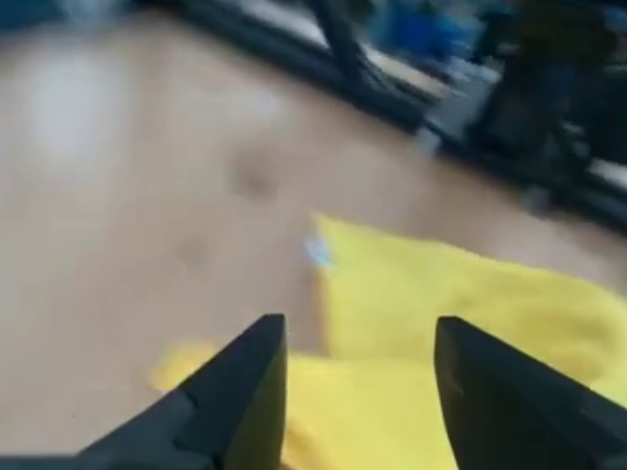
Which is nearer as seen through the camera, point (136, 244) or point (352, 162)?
point (136, 244)

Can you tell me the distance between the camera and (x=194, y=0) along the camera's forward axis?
0.626 m

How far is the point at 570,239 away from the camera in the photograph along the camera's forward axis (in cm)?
45.3

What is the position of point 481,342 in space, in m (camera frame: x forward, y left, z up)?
(0.093, -0.028, -0.018)

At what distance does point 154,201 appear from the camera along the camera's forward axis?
1.130 feet

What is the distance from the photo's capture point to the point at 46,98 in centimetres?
41.2

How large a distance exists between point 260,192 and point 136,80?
175mm

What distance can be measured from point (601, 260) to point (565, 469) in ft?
1.391

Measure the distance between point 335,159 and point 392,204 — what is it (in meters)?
0.067

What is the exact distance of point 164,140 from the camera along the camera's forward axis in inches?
16.11

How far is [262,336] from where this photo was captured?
94mm

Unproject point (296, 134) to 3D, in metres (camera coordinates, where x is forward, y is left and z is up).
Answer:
(0.474, 0.014, 0.083)

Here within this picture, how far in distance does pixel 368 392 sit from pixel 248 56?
0.439m

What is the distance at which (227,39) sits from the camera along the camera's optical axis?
60.9cm

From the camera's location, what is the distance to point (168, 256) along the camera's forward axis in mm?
307

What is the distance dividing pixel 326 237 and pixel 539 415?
0.287 metres

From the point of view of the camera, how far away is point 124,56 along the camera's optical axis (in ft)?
1.683

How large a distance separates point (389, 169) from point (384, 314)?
0.195m

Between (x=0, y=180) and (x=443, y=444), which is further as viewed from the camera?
(x=0, y=180)

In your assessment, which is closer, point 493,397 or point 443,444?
point 493,397

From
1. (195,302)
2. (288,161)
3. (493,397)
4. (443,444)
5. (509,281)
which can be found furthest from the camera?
(288,161)

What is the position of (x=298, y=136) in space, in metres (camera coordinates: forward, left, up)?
(0.472, 0.013, 0.081)

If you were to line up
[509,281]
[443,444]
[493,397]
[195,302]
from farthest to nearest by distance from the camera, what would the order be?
[509,281], [195,302], [443,444], [493,397]
